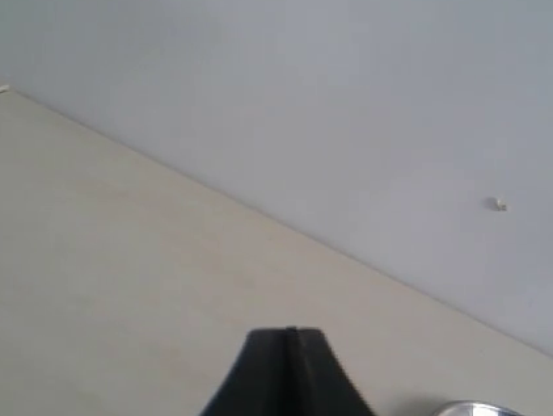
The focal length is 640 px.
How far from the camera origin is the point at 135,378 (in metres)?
0.419

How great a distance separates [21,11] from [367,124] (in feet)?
1.202

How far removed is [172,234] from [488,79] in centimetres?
31.6

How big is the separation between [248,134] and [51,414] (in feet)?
1.180

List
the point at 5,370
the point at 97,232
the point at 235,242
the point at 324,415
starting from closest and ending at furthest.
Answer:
the point at 324,415
the point at 5,370
the point at 97,232
the point at 235,242

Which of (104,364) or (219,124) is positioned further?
(219,124)

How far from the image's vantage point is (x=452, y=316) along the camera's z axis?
2.241ft

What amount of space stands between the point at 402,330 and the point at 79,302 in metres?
0.308

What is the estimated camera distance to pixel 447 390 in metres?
0.558

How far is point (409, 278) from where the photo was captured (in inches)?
27.10

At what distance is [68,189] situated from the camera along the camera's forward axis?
22.96 inches

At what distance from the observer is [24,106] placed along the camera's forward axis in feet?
2.251

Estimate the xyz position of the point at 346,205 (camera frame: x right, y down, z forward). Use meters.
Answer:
(0.073, -0.003, 0.667)

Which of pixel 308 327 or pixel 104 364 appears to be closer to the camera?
pixel 104 364

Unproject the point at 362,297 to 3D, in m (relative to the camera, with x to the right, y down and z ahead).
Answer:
(0.085, 0.088, 0.638)

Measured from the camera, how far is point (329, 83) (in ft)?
2.006

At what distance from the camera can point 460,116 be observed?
0.595m

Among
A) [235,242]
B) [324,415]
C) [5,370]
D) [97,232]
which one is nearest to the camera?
[324,415]

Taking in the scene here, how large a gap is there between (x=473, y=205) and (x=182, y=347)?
12.86 inches

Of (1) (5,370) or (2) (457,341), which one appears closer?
(1) (5,370)

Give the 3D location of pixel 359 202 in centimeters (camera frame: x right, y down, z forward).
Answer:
(8.6, -0.5, 66.1)

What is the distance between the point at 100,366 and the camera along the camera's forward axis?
414 mm

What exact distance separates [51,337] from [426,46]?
391 mm
